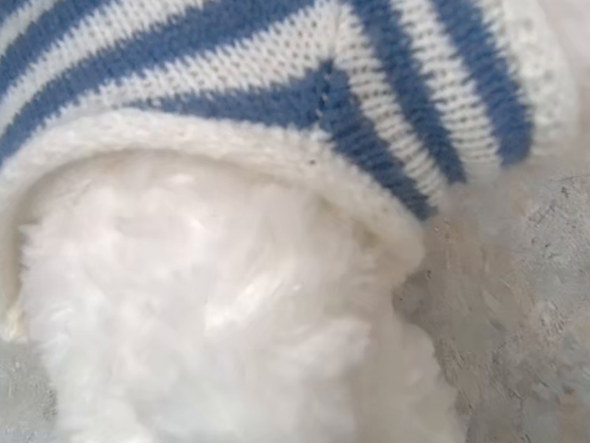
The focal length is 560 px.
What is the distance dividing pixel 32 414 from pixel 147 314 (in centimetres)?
16.9

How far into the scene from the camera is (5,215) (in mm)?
106

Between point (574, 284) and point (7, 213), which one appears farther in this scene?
point (574, 284)

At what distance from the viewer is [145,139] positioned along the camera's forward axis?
0.094 meters

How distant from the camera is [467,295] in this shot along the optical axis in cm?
27.9

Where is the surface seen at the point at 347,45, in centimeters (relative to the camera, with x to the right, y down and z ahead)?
(0.9, -2.9, 9.7)

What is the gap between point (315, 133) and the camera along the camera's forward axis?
9.6cm

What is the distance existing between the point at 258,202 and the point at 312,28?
0.030 meters

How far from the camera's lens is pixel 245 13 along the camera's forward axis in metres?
0.097

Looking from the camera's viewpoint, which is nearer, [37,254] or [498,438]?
[37,254]

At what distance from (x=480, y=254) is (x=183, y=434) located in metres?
0.228

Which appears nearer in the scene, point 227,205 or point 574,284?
point 227,205

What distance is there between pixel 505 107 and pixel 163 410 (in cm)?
7.4

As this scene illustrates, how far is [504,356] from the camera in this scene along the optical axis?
0.271 metres

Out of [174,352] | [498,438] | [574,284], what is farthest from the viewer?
[574,284]

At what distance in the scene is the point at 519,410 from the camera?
0.863ft

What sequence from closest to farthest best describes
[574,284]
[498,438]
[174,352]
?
[174,352] < [498,438] < [574,284]

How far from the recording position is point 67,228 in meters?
0.101

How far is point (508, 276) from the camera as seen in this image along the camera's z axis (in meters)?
0.287

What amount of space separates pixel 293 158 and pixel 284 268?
0.67 inches

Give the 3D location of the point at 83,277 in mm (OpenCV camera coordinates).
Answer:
(-38, 9, 99)

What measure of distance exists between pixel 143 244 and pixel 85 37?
4.0 centimetres

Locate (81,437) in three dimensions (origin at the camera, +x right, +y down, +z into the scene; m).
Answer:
(-0.037, 0.034, 0.097)
